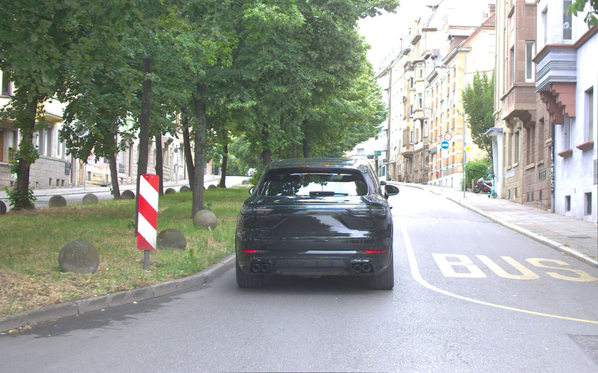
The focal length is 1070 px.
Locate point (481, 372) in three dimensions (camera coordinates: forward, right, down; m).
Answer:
(8.34, 1.44, 1.48)

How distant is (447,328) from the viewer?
415 inches

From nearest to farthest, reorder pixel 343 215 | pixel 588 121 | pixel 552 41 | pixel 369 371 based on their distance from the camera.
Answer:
pixel 369 371
pixel 343 215
pixel 588 121
pixel 552 41

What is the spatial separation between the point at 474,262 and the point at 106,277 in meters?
7.14

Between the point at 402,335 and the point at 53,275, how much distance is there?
461cm

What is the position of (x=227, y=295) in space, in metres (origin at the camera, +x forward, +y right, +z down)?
(13.10, -0.86, 1.38)

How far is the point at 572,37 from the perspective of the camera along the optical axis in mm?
33696

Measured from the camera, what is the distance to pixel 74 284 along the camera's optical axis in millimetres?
12044

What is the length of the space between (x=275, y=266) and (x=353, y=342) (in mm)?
2968

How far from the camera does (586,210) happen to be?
33114 millimetres

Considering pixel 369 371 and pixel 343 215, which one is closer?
pixel 369 371

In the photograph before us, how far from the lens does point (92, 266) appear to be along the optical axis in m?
12.7

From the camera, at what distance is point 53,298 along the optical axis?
36.8 ft

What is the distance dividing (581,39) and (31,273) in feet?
82.3

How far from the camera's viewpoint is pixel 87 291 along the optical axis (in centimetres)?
1189

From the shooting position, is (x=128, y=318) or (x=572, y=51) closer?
(x=128, y=318)

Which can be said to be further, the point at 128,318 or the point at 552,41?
the point at 552,41

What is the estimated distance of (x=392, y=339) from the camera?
32.0 feet

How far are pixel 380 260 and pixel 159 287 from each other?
8.74 ft

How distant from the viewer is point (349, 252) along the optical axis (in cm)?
1214

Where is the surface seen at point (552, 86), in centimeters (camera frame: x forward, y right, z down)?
(3516, 841, -314)

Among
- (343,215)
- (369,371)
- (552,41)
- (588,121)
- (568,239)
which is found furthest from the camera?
(552,41)

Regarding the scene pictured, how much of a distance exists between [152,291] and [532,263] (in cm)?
771
